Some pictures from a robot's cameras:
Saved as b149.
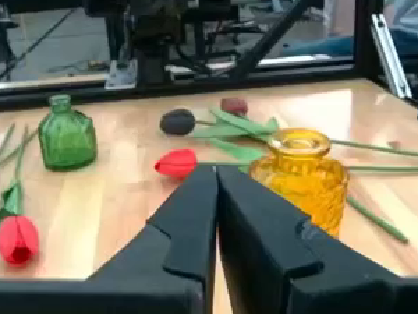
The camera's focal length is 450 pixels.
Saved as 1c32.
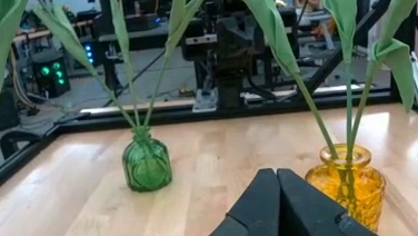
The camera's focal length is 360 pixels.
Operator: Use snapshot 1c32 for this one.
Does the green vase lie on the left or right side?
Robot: Left.
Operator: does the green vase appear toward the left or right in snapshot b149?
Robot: Left.
